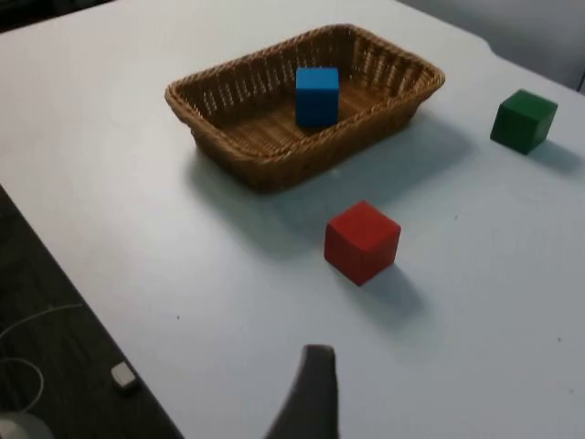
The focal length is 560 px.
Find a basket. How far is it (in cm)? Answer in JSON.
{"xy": [236, 104], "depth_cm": 69.8}
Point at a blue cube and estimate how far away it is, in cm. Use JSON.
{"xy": [317, 82], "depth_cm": 65.5}
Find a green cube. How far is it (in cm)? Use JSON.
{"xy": [525, 116], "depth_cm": 63.9}
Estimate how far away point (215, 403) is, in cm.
43.5
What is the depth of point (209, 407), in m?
0.433
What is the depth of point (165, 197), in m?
0.605
